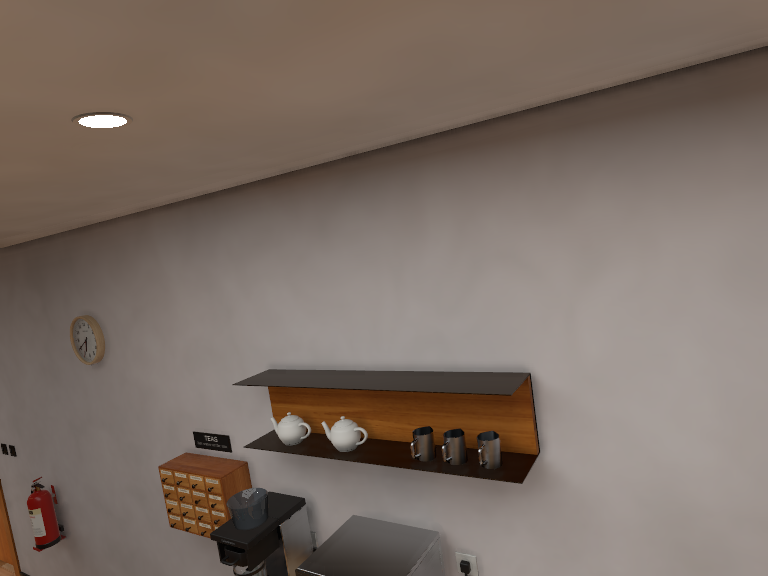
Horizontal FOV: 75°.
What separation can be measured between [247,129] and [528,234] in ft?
2.963

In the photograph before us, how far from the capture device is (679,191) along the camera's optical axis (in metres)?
1.373

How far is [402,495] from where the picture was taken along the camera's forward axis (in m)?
2.017

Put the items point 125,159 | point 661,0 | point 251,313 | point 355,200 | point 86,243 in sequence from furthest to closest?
1. point 86,243
2. point 251,313
3. point 355,200
4. point 125,159
5. point 661,0

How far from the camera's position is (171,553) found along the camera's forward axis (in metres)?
2.950

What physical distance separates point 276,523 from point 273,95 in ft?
5.676

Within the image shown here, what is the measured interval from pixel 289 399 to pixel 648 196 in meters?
1.606

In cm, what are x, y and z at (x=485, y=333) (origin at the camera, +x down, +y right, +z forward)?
(15.7, 35.0, 172.8)

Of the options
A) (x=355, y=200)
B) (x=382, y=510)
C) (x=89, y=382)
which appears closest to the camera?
(x=355, y=200)

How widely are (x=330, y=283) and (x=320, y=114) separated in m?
0.884

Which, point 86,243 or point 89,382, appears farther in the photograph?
point 89,382

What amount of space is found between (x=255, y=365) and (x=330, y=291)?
1.949ft

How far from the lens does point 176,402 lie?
2.697 meters

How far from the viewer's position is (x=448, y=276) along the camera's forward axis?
1.766 m

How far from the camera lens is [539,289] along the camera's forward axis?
5.281ft

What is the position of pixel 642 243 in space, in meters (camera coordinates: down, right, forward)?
(-0.128, 0.743, 1.439)

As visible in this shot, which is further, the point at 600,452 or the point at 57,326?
the point at 57,326

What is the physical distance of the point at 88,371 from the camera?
10.216 ft

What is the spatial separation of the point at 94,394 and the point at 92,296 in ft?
2.097

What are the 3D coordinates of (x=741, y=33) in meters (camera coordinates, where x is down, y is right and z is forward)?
(-0.564, 0.792, 1.108)

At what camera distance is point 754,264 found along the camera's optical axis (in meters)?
1.313

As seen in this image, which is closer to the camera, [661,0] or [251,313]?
[661,0]

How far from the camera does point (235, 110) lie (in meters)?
1.127
